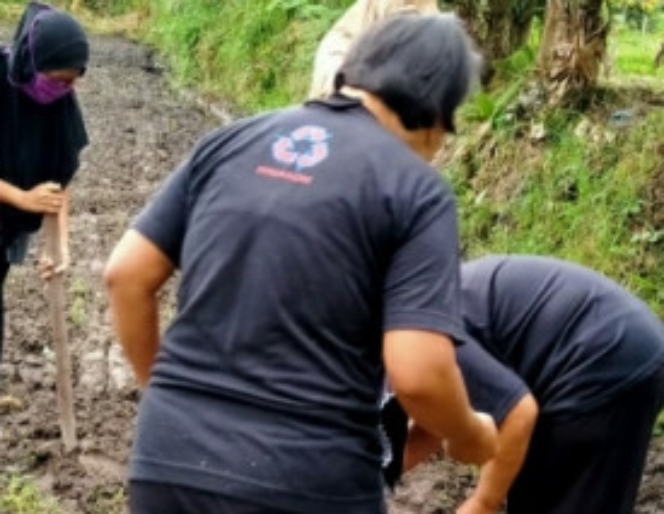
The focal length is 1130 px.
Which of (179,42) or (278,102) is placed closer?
(278,102)

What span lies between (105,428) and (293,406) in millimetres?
2659

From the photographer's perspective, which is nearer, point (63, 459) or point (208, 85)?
point (63, 459)

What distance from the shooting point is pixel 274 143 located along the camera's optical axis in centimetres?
190

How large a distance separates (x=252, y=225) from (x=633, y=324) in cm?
109

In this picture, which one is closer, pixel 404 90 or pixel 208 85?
pixel 404 90

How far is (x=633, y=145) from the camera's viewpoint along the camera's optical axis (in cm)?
551

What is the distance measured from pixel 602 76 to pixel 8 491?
4.06m

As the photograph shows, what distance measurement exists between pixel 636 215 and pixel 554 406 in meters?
2.75

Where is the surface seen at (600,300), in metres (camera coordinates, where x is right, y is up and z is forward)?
(0.61, -0.10, 2.57)

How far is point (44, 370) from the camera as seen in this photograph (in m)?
4.84

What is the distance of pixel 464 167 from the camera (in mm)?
6416

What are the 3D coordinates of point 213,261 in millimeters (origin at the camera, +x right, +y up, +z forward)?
(-193, -8, 1853)

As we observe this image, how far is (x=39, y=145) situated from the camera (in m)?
3.68

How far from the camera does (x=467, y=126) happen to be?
6.80 m

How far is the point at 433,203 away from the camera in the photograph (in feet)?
6.02

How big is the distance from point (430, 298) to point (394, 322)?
0.07 m

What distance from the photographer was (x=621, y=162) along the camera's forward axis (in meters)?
5.43

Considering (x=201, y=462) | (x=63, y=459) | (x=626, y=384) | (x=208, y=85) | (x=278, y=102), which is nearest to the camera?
(x=201, y=462)

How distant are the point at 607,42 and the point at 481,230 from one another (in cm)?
131

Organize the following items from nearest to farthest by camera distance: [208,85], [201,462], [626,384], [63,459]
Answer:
1. [201,462]
2. [626,384]
3. [63,459]
4. [208,85]

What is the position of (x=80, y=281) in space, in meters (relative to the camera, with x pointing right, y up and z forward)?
(-1.31, -0.13, 5.90)

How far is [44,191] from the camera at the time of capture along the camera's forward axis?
3672 mm
